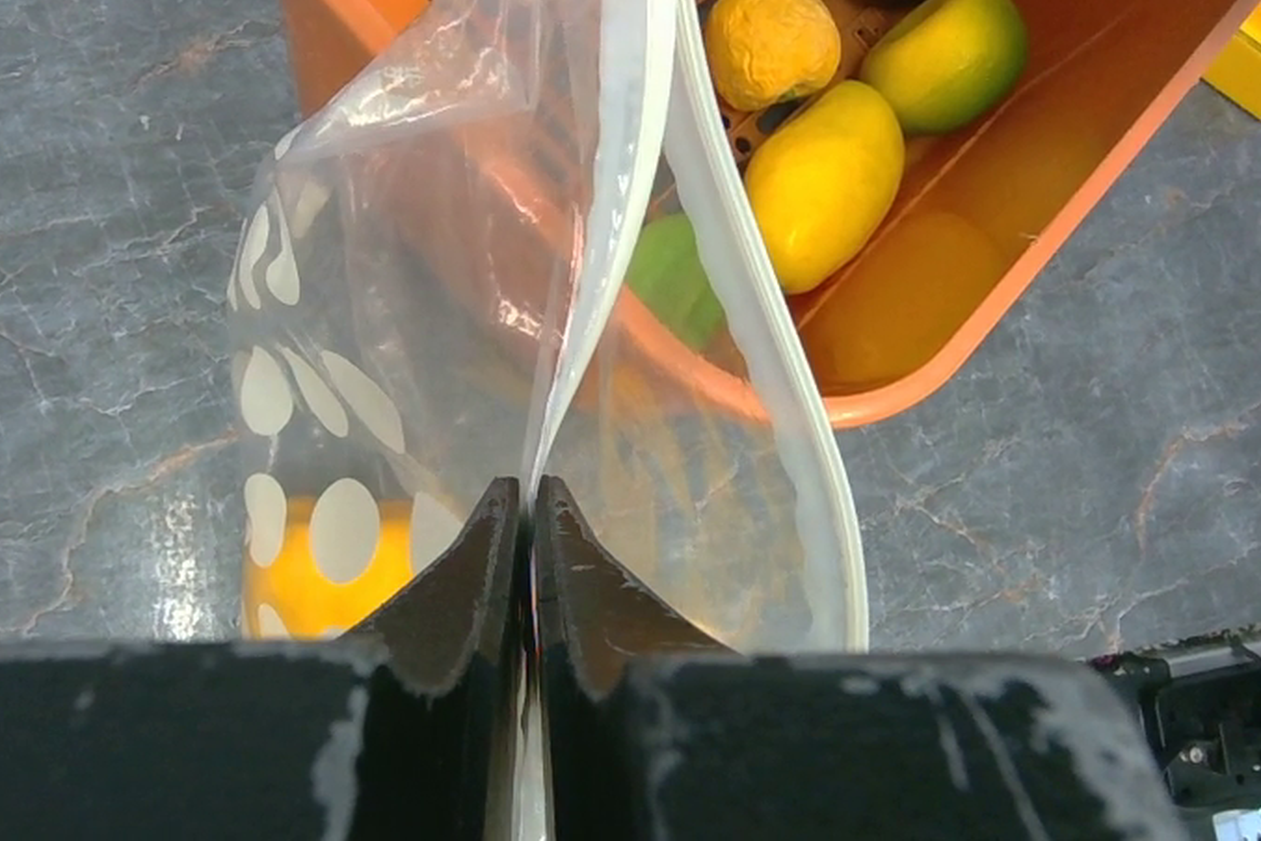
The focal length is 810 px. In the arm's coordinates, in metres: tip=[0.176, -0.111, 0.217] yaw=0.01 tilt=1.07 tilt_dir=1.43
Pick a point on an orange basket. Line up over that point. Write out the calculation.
Orange basket: pixel (1135, 21)
Going straight down, the gripper lands at: (403, 518)
Offset right in the picture ≈ 0.288 m
Offset up in the picture ≈ 0.205 m
Picture right, in the arm's axes = (cos(yaw), sin(yaw)) = (cos(0.01), sin(0.01)) = (1.000, 0.010)
Picture up, in the arm's axes = (-sin(yaw), cos(yaw)) = (-0.010, 1.000)
Move = offset right · picture right + offset up · picture up = 0.288 · (1.000, 0.010) + 0.205 · (-0.010, 1.000) = (0.286, 0.208) m
Goal = tip + move = (0.176, -0.111) + (0.286, 0.208) = (0.462, 0.097) m
Distance to move = √(0.286² + 0.208²) = 0.354 m
Lined up before moving (within 0.02 m)? 0.354 ≥ 0.02, so no
